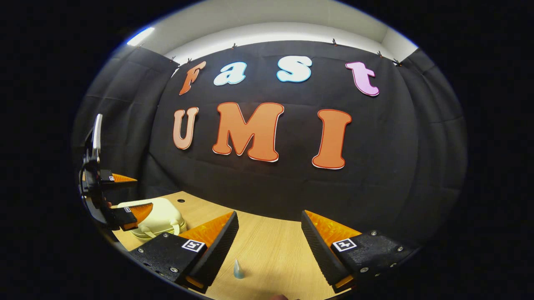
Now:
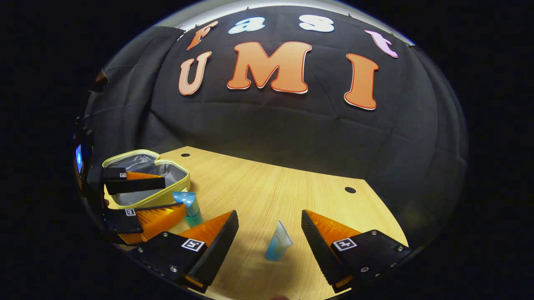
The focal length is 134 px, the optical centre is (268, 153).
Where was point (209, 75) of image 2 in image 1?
[197, 134]
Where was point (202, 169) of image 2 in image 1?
[194, 215]
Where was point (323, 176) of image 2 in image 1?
[297, 225]
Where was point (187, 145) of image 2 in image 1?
[182, 190]
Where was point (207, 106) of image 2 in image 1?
[198, 163]
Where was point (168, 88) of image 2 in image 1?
[164, 135]
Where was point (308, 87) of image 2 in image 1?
[279, 155]
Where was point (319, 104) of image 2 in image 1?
[289, 169]
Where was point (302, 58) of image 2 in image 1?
[274, 123]
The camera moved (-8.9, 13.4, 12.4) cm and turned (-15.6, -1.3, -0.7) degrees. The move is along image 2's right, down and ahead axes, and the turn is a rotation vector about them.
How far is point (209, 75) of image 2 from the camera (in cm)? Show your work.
Same point in image 1: (197, 134)
Lens distortion: too large to triangulate
Estimated depth ≈ 51.5 cm
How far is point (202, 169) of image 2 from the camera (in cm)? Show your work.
Same point in image 1: (194, 215)
Lens distortion: too large to triangulate
Estimated depth ≈ 51.3 cm
